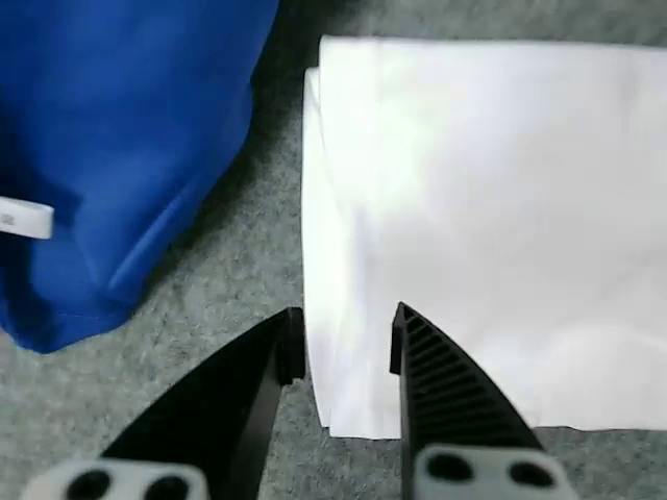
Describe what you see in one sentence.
A folded white cloth lies on a grey, carpet-like surface in front of my open black gripper fingers, with a piece of blue fabric bearing a small white tag at the upper left.
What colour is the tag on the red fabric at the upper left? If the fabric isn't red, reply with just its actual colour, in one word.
Blue
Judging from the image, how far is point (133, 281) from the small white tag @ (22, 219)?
0.032 meters
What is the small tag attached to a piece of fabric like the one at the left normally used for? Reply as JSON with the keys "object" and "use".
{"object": "fabric tag", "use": "showing information such as brand, size or care instructions"}
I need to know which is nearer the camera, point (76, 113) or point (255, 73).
point (76, 113)
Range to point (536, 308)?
0.168 meters
